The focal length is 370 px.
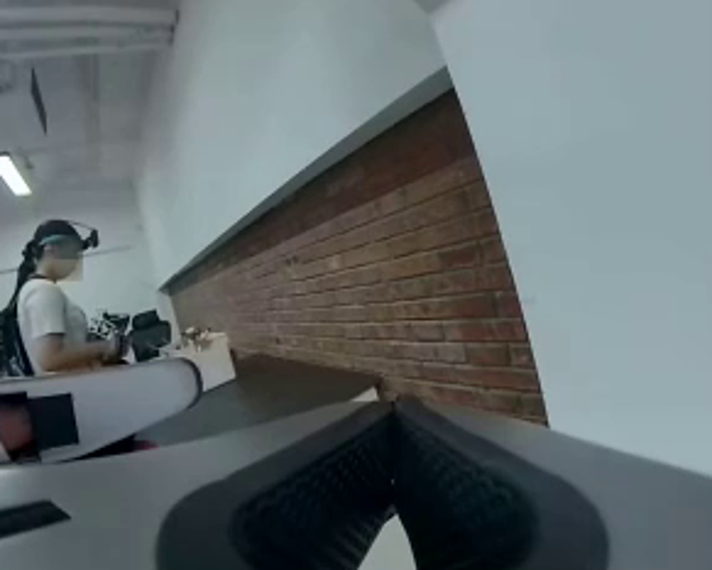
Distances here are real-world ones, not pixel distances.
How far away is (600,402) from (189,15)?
2.315m

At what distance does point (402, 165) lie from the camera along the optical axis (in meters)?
0.851

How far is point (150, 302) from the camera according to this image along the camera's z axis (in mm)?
4715

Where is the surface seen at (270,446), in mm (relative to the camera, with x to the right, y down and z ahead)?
(-20, 38, 85)

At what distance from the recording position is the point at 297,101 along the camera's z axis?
91.2cm

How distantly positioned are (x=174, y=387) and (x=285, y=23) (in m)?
1.049

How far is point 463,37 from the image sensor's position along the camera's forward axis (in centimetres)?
42.6

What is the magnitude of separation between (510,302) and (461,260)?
0.142m

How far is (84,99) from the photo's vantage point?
8.989 ft

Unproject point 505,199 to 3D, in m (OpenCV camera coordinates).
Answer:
(0.200, -0.111, 0.460)

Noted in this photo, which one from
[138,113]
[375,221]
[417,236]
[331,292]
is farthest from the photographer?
[138,113]

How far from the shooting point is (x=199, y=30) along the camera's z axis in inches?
58.66

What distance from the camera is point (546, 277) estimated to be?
1.459 ft

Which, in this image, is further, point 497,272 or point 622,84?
point 497,272

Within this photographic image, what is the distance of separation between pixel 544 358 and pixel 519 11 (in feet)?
1.532

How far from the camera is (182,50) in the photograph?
177.4 centimetres

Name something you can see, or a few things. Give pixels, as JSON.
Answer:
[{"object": "person", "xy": [52, 311]}]

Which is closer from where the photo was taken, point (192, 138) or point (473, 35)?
point (473, 35)
